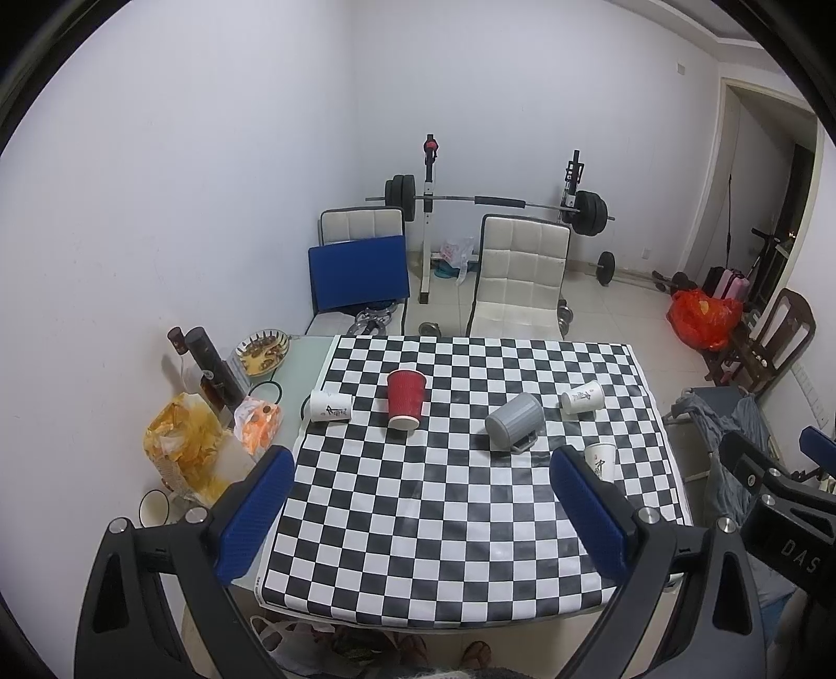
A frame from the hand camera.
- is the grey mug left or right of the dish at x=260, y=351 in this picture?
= right
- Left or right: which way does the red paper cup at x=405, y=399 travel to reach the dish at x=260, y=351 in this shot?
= left
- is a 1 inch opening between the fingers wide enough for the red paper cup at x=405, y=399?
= No.
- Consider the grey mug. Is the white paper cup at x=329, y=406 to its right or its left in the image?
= left
